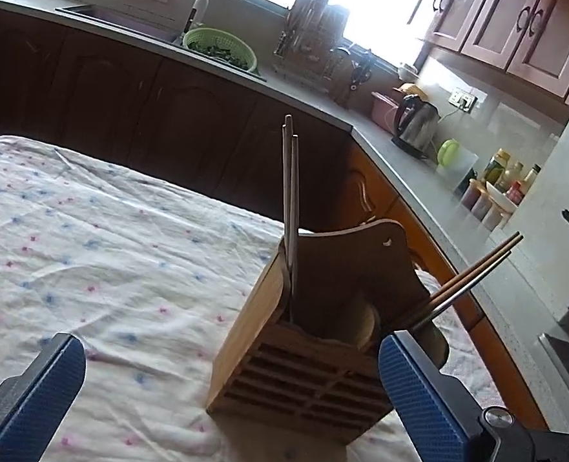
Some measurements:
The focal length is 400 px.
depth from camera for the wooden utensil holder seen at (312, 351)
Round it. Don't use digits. Twenty-six centimetres.
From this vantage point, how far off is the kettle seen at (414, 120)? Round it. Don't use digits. One hundred fifty-one centimetres.
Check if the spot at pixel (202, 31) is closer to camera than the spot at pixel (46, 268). No.
